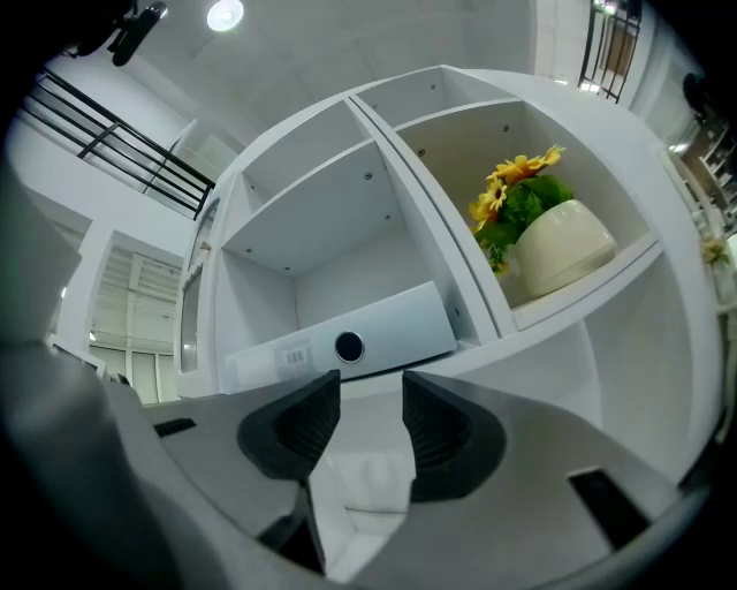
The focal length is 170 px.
The scene depth at the point at column 291, row 237 is thirty-nine centimetres.
The real-world distance between the point at column 350, row 449 and the point at column 438, row 178 is approximately sixty-eight centimetres.
The estimated depth of the point at column 449, row 183 from the camera is thirty-four centimetres.
